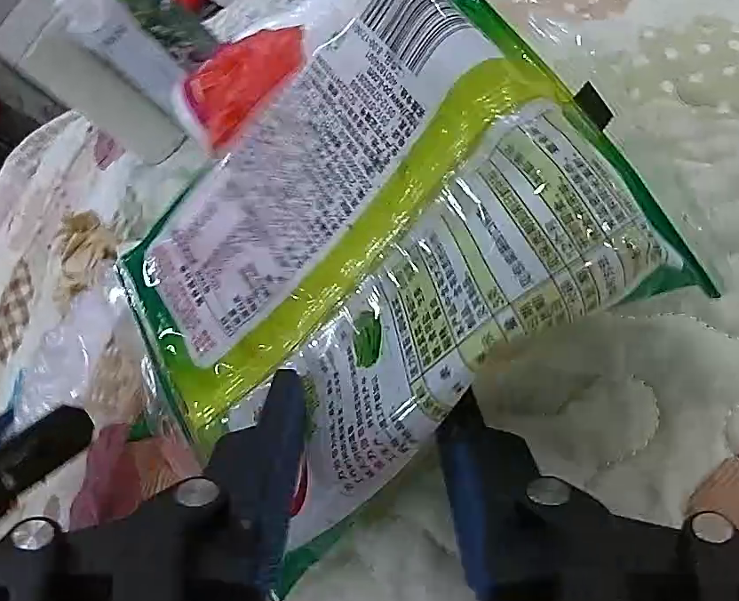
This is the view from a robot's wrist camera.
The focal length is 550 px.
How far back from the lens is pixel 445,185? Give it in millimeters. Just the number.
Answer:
106
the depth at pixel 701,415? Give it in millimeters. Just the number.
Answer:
101
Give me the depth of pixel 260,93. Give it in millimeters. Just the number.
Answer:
243
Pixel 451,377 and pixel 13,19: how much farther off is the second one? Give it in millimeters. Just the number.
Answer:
151
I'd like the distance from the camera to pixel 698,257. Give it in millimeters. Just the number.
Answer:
114
